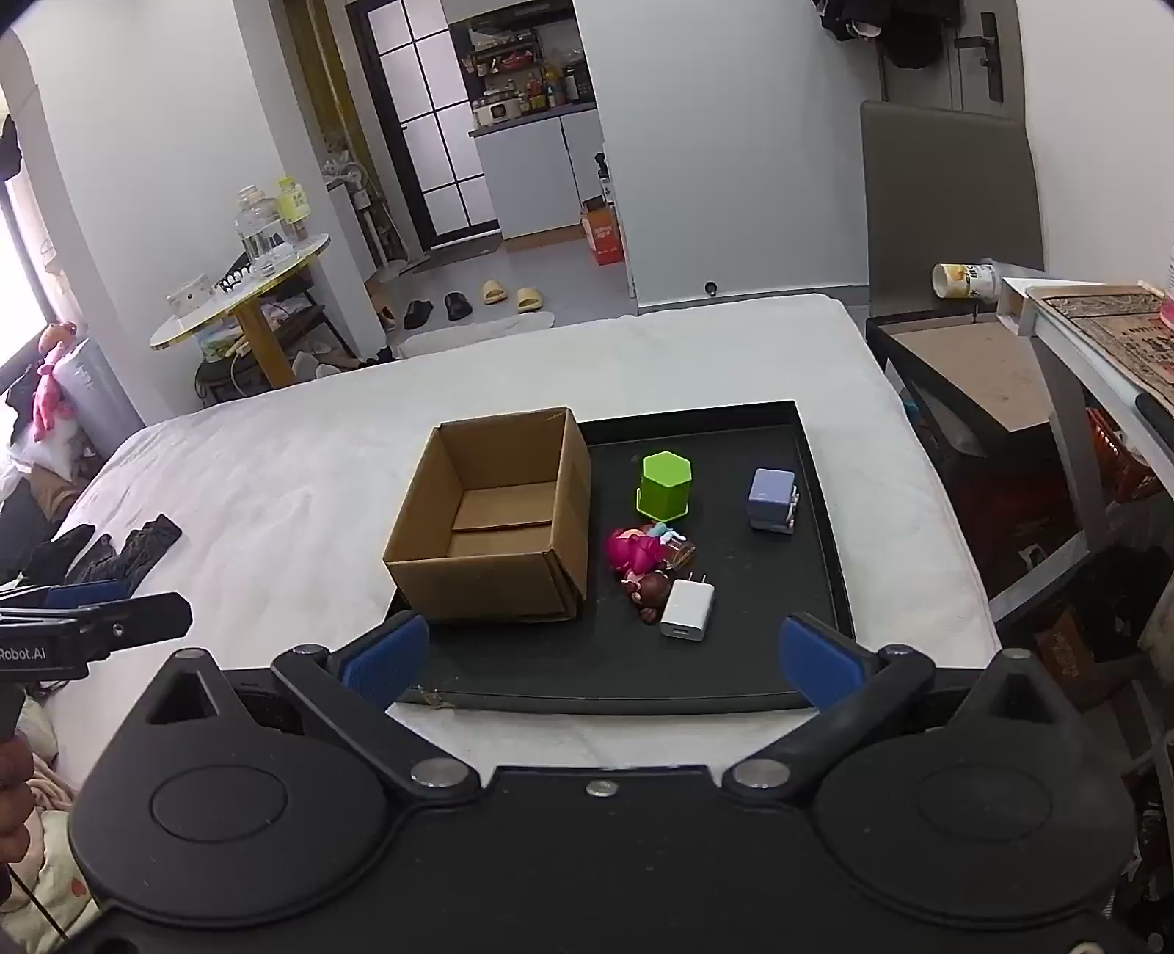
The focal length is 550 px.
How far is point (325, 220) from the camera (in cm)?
176.0
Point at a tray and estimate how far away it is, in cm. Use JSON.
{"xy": [593, 664], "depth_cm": 44.4}
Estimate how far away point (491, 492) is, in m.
0.61
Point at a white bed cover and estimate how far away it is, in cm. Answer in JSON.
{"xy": [283, 488], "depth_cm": 76.3}
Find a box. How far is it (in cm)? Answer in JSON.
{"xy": [491, 525], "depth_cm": 57.0}
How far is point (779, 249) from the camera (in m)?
1.70
